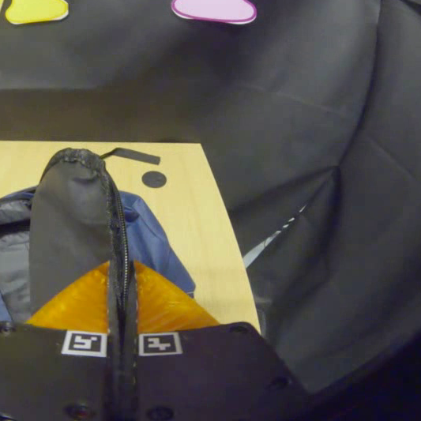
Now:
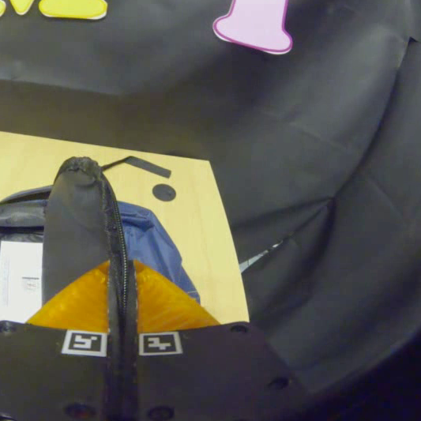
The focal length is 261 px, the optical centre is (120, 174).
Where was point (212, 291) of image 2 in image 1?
[211, 283]
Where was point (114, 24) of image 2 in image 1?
[78, 20]
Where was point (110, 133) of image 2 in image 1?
[94, 128]
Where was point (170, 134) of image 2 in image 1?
[154, 121]
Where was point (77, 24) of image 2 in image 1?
[44, 26]
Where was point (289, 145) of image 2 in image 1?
[278, 117]
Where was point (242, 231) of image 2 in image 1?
[249, 211]
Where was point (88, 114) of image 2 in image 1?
[70, 112]
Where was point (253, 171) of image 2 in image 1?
[247, 148]
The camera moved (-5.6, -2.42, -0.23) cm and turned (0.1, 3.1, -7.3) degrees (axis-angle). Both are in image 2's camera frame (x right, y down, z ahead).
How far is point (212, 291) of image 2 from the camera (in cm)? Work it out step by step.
Match in image 1: (211, 283)
Lens distortion: too large to triangulate
Depth ≈ 39.5 cm
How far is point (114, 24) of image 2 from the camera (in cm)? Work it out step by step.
Match in image 1: (78, 20)
Lens distortion: too large to triangulate
Depth ≈ 45.0 cm
